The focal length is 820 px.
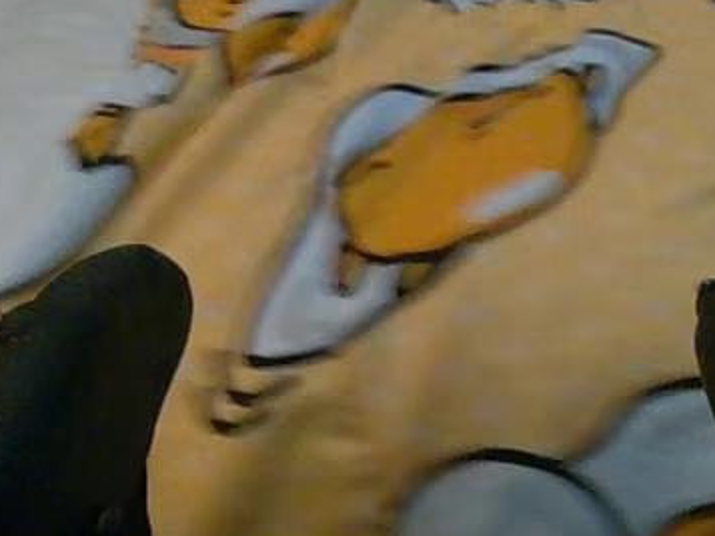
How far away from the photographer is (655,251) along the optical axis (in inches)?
12.99

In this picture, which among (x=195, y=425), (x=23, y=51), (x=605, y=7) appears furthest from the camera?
(x=23, y=51)

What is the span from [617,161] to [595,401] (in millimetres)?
119

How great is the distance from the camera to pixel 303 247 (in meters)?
0.385

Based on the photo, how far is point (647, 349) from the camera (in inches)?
12.38

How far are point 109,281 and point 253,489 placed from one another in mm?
269

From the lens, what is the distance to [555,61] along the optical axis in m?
0.451

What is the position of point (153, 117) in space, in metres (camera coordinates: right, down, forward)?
(-0.116, -0.085, 0.463)

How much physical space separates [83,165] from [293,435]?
0.674 ft

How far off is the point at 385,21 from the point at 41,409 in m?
0.494

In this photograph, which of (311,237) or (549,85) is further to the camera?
(549,85)

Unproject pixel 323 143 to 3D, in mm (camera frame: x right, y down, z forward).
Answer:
(-19, -66, 433)

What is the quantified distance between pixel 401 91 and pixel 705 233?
0.196m

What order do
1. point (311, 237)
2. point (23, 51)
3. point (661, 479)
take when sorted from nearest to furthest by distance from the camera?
point (661, 479) → point (311, 237) → point (23, 51)

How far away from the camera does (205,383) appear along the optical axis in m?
0.354

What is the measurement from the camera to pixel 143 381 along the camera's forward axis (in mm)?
86

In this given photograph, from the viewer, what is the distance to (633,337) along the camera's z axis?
0.318 meters

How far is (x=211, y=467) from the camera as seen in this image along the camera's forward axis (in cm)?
34.1

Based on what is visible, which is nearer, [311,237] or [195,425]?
[195,425]

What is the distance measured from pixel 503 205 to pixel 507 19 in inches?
7.00

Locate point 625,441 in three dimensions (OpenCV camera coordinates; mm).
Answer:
(102, 66, 313)

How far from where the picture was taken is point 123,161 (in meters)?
0.444

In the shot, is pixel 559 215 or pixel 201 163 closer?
pixel 559 215
